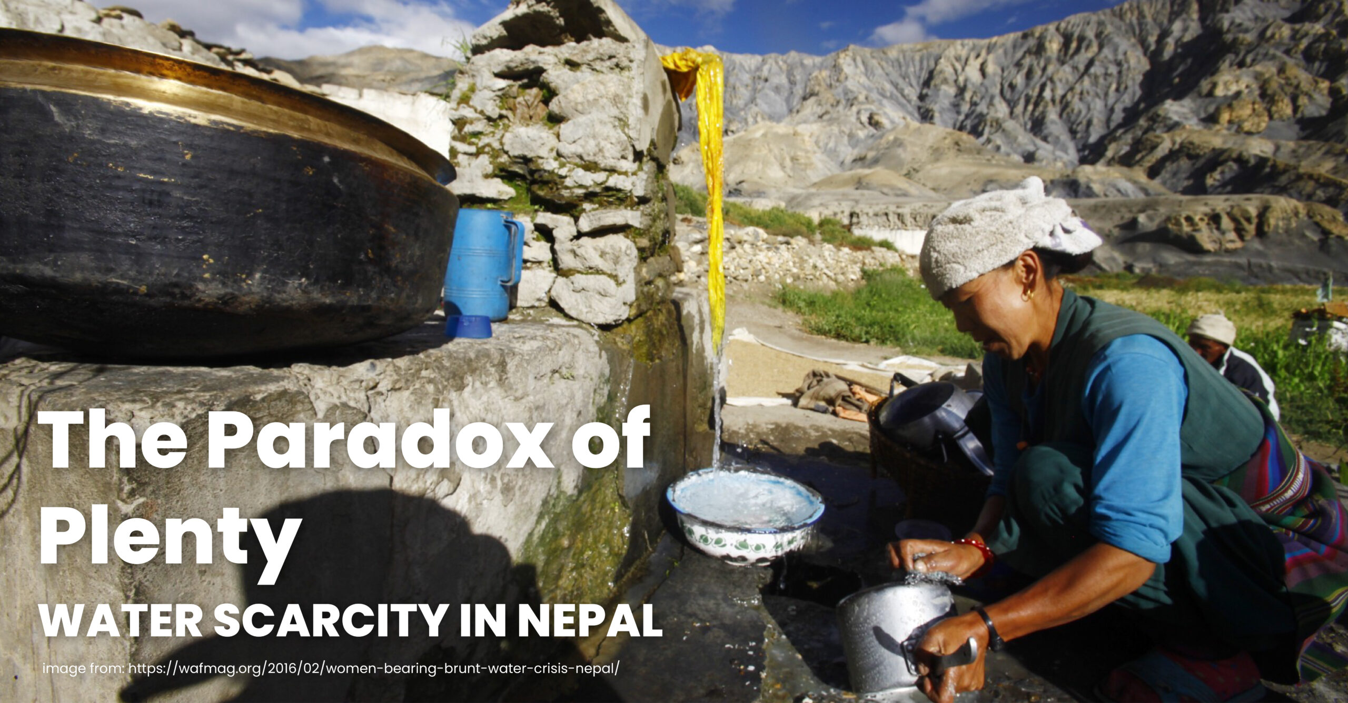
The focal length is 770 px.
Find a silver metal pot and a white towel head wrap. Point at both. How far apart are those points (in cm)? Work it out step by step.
Silver metal pot: pixel (891, 633), depth ≈ 113.5 cm
White towel head wrap: pixel (998, 234), depth ≈ 115.1 cm
Gap across the image ≈ 61.2 cm
Depth gap = 115.1 - 113.5 = 1.6 cm
Distance = sqrt(gap across the image^2 + depth gap^2) = sqrt(61.2^2 + 1.6^2) = 61.2 cm
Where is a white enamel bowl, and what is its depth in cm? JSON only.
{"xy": [744, 513], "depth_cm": 166.6}
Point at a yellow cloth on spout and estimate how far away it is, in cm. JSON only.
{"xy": [712, 162], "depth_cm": 201.3}
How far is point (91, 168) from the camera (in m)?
0.781
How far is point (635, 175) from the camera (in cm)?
160.4
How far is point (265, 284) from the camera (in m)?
0.866
